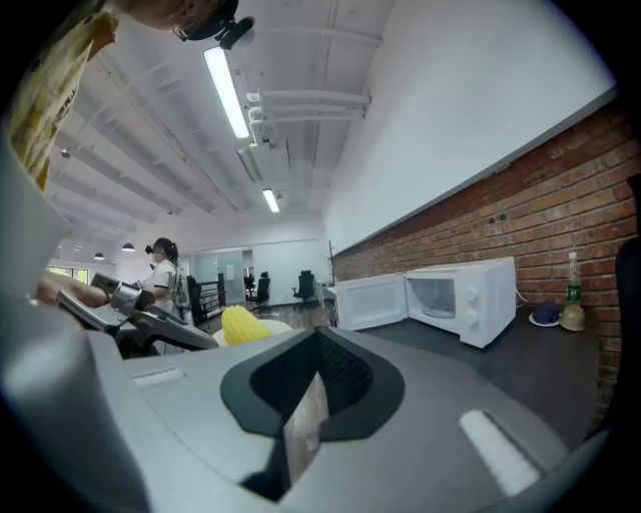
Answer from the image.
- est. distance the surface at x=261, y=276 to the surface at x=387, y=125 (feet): 16
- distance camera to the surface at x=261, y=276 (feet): 15
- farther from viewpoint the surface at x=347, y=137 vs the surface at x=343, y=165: surface at x=343, y=165
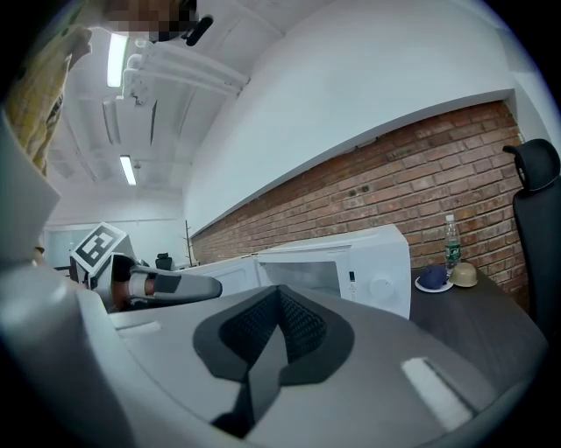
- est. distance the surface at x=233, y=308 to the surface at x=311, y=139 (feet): 3
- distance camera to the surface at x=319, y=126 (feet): 2
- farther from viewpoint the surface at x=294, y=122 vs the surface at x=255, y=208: surface at x=255, y=208
